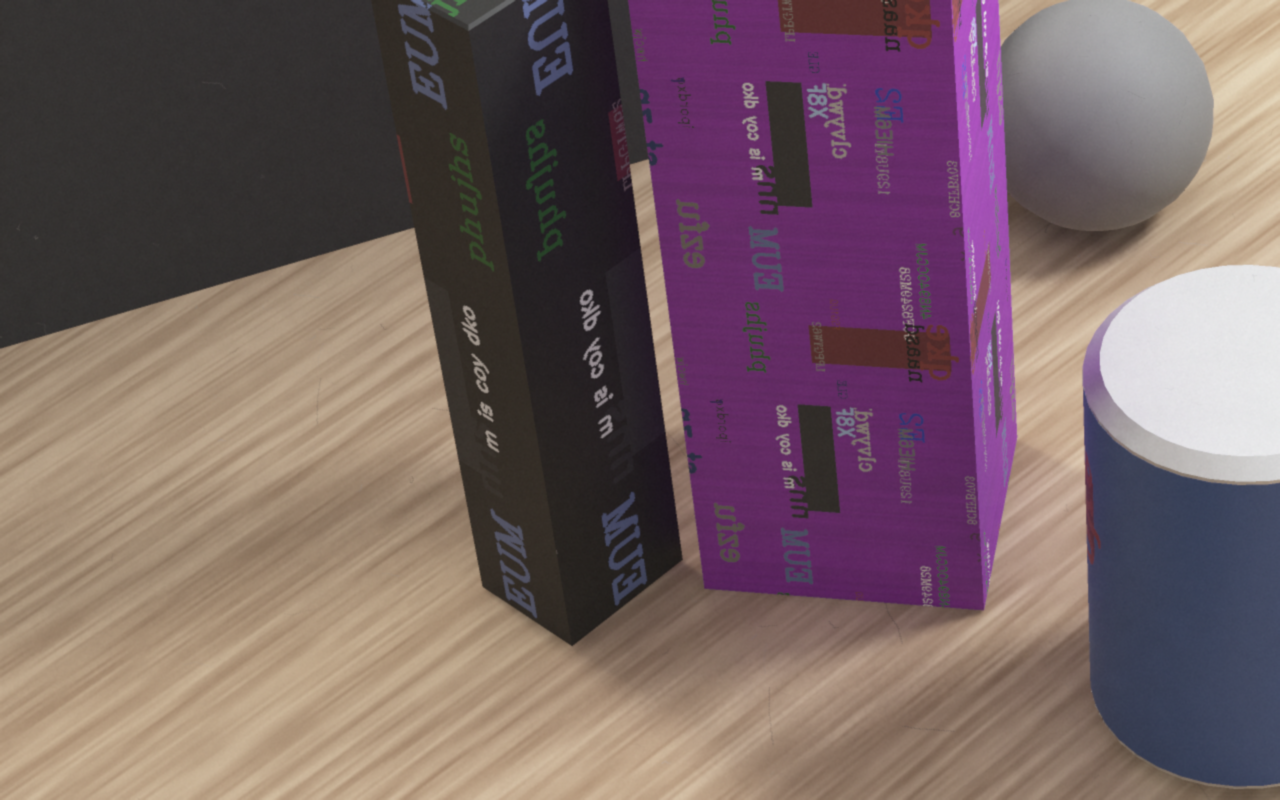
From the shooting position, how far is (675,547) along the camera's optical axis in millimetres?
912

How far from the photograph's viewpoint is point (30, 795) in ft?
2.884

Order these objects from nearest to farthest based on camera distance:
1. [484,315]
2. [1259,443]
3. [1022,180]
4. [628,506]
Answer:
[1259,443], [484,315], [628,506], [1022,180]

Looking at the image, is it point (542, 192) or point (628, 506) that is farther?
point (628, 506)

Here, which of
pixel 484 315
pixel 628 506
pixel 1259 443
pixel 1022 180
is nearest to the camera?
pixel 1259 443

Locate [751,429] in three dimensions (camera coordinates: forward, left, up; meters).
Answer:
(0.865, -0.028, -0.007)

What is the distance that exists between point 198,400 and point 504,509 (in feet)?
0.464

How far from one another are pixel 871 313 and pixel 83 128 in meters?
0.263

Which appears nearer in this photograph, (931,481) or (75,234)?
(931,481)

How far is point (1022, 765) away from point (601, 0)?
0.710 ft

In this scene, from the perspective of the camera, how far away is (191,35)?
0.968 meters

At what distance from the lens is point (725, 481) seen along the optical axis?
88.0 centimetres

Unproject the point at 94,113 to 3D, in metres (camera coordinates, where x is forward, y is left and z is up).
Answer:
(0.974, 0.154, 0.081)

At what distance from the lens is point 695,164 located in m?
0.811

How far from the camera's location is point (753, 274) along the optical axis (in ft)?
2.725

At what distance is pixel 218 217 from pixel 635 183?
0.126m

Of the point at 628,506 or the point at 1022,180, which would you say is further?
the point at 1022,180

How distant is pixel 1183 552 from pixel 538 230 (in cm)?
16.8

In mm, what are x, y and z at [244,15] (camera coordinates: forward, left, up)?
(970, 111, 108)

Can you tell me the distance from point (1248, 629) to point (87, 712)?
0.994 ft

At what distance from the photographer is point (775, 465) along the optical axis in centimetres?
87.2

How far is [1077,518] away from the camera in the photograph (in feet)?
2.999

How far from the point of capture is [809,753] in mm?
862
